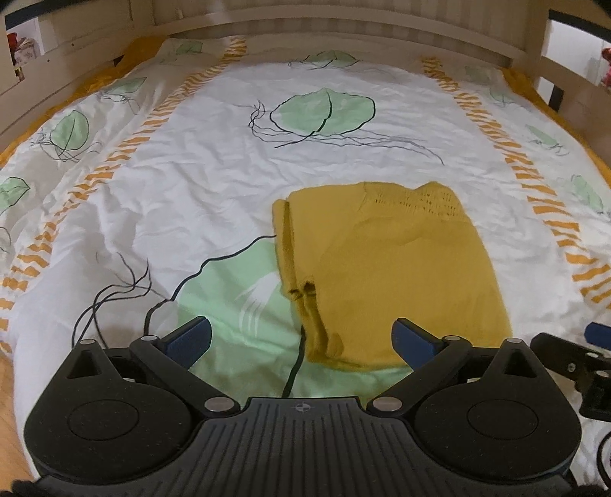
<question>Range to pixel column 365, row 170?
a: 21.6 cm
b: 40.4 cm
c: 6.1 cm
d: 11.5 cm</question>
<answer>b: 40.4 cm</answer>
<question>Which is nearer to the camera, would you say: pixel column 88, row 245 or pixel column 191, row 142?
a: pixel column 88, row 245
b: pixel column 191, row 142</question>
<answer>a: pixel column 88, row 245</answer>
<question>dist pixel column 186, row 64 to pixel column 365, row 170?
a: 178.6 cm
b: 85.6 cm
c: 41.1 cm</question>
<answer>b: 85.6 cm</answer>
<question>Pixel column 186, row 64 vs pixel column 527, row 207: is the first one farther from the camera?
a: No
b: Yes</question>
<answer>b: Yes</answer>
